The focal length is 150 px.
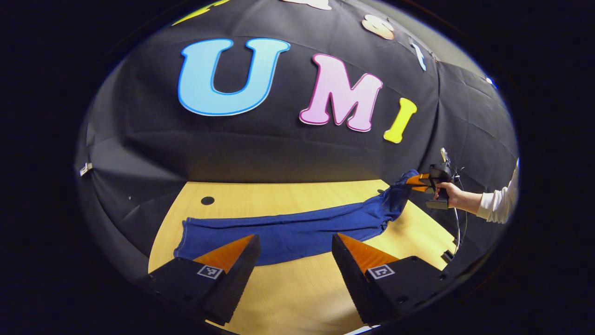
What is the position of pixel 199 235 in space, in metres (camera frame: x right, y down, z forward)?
(-0.275, 0.208, 0.316)

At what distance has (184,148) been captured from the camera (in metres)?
0.407

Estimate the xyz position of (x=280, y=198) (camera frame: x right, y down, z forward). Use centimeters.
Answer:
(-6.7, 12.5, 57.1)

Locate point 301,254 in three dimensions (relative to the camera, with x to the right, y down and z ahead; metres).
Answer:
(0.012, 0.256, 0.339)

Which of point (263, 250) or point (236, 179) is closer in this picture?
point (263, 250)

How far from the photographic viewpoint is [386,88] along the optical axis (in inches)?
18.56

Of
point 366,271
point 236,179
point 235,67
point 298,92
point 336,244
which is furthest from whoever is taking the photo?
point 236,179

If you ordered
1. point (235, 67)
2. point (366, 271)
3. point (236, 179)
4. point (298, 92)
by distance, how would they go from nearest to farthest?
point (366, 271) → point (235, 67) → point (298, 92) → point (236, 179)

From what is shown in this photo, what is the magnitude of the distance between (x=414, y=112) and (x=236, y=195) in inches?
40.11

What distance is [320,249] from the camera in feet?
1.192

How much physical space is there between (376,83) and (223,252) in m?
0.703

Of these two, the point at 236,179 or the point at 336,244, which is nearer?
the point at 336,244

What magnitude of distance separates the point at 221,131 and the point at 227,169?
0.578ft

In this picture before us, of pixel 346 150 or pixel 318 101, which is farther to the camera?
pixel 346 150

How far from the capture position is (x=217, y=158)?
0.483 m

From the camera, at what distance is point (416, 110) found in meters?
0.566

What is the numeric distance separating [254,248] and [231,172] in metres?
0.473

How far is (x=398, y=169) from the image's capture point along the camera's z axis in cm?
82.1

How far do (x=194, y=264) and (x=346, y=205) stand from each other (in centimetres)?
57.8

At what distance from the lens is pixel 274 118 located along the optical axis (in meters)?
0.449

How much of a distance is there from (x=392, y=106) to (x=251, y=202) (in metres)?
0.775

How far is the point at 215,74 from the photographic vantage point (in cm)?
29.4

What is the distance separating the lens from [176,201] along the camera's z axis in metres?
0.406
